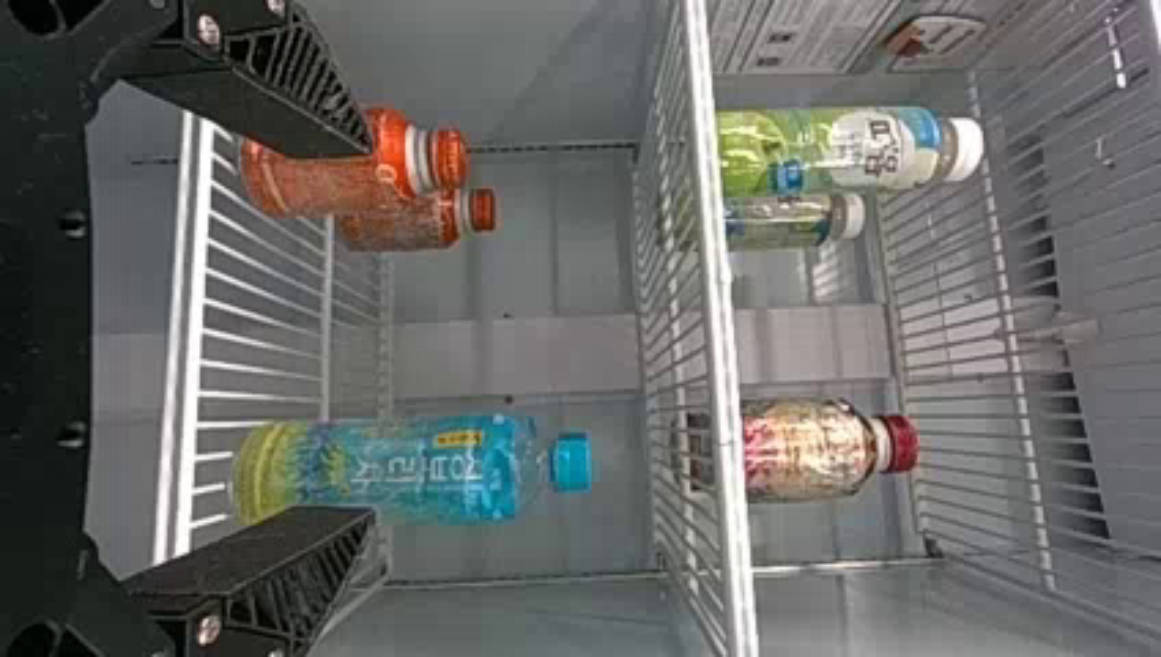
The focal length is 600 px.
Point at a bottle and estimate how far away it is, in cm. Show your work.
Position in the image: (444, 472)
Opposite edges: (233, 479), (588, 465)
Span in the image = √((588 − 233)² + (479 − 465)²) = 355 px
True span ≈ 20.9 cm
Depth = focal length × true span / span in the image = 600 × 20.9 / 355 = 35.3 cm
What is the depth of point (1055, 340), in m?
0.64
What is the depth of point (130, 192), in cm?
67.1
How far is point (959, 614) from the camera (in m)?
0.46
